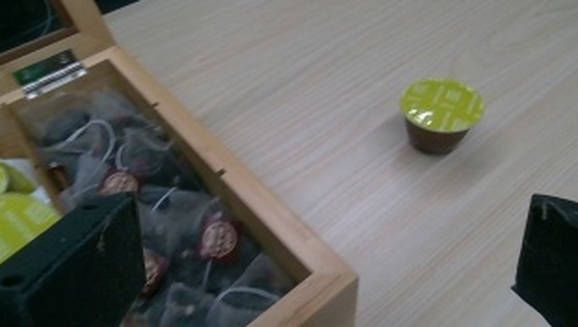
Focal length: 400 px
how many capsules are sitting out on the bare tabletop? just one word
one
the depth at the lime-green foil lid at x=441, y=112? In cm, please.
26.3 cm
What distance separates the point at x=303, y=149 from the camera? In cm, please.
29.9 cm
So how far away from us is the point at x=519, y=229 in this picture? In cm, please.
23.7 cm
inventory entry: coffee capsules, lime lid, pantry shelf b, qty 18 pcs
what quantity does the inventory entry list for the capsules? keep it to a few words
18 pcs
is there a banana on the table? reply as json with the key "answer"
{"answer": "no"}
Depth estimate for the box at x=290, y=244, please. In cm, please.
16.0 cm
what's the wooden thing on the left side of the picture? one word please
box
